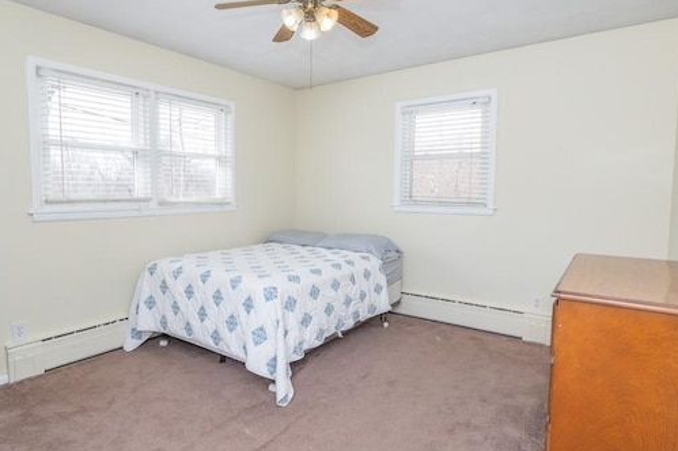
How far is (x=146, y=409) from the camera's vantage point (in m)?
2.31

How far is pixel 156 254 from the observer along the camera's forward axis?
3.47 m

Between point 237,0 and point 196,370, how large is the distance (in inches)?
97.8

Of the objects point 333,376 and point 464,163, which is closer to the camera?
point 333,376

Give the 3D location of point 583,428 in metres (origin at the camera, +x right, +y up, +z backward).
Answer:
(0.73, -0.62, -1.34)

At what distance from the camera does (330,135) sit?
468 cm

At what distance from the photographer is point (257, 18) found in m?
2.86

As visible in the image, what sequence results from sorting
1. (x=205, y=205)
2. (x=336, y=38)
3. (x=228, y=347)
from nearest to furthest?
(x=228, y=347)
(x=336, y=38)
(x=205, y=205)

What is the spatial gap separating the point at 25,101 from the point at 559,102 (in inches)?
155

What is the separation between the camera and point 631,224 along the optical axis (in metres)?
3.32

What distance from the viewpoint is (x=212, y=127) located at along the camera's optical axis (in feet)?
13.0

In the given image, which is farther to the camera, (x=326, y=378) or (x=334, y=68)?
(x=334, y=68)

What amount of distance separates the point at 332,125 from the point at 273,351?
2.90m

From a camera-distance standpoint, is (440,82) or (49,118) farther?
(440,82)

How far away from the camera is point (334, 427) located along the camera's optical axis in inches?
88.5

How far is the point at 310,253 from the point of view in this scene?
3743 millimetres

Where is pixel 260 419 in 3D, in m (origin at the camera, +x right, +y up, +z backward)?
(-0.45, -1.08, -2.29)

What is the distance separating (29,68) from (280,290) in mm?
2218

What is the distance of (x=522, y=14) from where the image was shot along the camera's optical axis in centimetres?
295

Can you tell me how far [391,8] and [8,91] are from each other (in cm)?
255

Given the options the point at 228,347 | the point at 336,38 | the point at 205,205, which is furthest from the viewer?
the point at 205,205

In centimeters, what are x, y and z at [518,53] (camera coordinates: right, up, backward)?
(147, 143, -361)

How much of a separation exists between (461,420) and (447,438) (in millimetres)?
208
